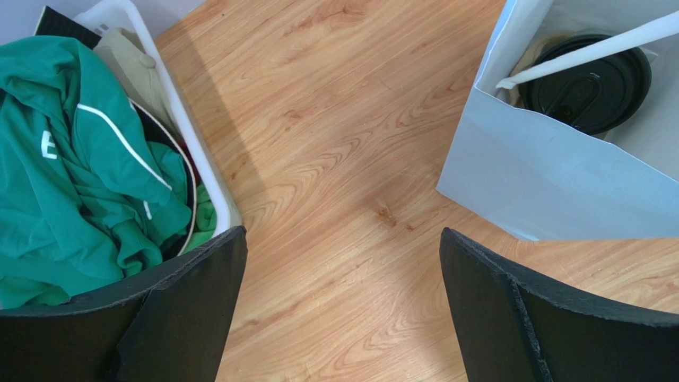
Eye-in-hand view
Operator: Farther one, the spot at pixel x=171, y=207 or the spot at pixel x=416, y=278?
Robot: The spot at pixel x=416, y=278.
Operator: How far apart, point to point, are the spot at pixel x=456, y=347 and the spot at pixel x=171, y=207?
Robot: Approx. 0.333 metres.
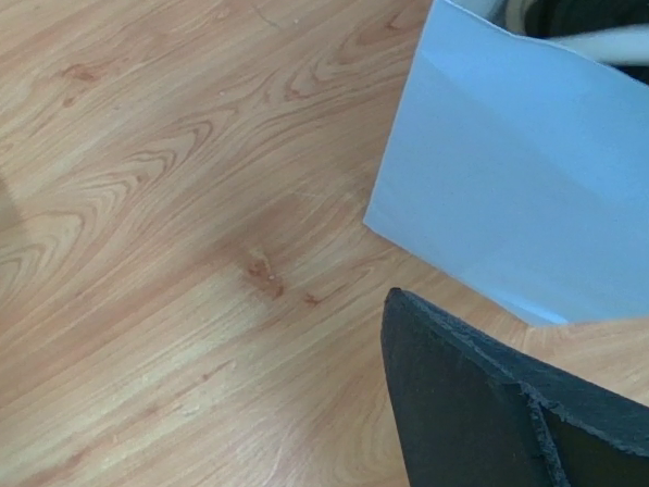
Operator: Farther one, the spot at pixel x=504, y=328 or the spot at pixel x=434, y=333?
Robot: The spot at pixel x=504, y=328.
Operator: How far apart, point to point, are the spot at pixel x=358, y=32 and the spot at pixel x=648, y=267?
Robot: Approx. 0.263 metres.
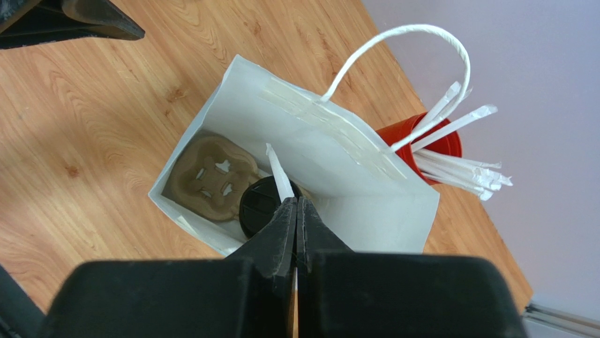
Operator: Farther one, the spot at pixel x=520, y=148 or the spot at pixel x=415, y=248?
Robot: The spot at pixel x=520, y=148.
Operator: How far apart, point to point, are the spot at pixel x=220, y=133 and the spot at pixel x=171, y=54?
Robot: Approx. 0.157 metres.
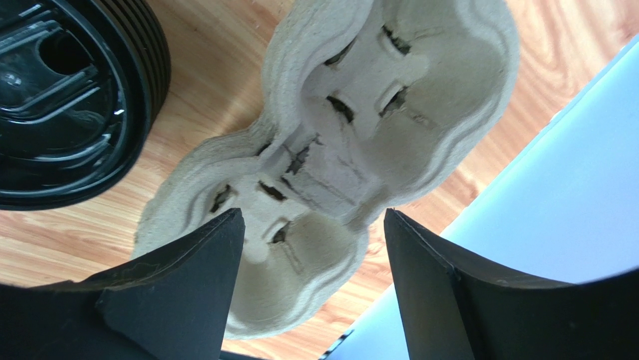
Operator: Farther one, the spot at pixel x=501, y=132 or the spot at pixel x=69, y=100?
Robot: The spot at pixel x=501, y=132.
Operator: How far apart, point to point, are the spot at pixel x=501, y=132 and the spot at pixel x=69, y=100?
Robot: Approx. 0.283 metres.
